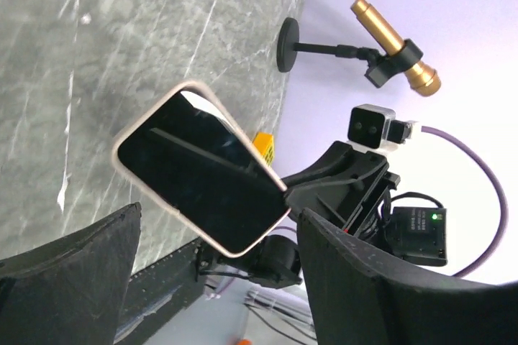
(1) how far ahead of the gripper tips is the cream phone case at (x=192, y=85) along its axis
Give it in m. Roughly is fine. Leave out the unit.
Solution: 0.07
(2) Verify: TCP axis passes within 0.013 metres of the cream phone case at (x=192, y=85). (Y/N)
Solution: N
